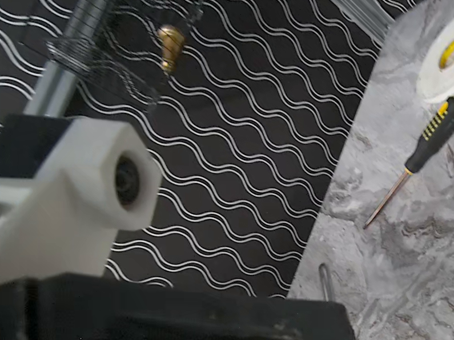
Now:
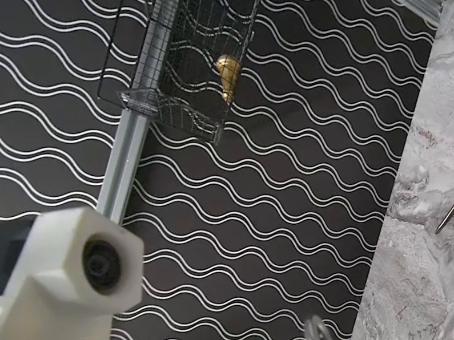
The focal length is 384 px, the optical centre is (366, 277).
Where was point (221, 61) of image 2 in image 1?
[164, 31]
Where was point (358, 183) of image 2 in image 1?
[296, 179]
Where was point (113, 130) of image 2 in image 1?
[33, 81]
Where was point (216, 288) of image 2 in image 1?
[135, 264]
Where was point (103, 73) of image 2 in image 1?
[28, 20]
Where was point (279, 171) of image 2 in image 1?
[215, 154]
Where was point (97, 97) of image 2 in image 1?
[19, 42]
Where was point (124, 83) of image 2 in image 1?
[52, 34]
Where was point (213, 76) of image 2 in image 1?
[154, 47]
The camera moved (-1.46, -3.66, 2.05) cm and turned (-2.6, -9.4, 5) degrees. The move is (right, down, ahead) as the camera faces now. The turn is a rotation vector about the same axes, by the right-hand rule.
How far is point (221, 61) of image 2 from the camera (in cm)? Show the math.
Match in image 1: (164, 31)
Lens distortion: small, but non-square pixels can throw off triangulation
Depth ≈ 45.5 cm
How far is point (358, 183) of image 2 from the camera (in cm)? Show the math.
Match in image 1: (296, 179)
Lens distortion: small, but non-square pixels can throw off triangulation
Depth ≈ 69.3 cm
